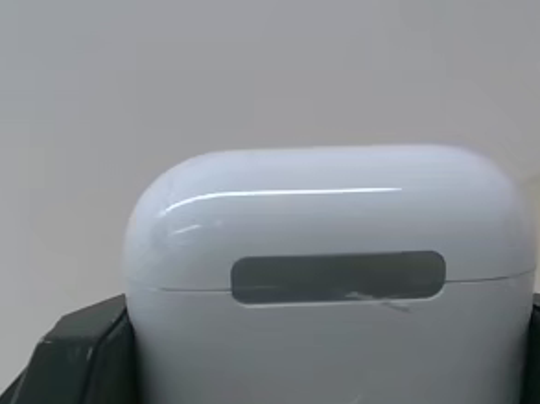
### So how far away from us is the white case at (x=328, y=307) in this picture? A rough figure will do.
3 inches

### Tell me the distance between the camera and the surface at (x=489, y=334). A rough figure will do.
3 inches

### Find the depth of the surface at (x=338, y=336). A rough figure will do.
3 inches

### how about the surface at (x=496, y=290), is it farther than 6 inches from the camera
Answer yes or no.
No

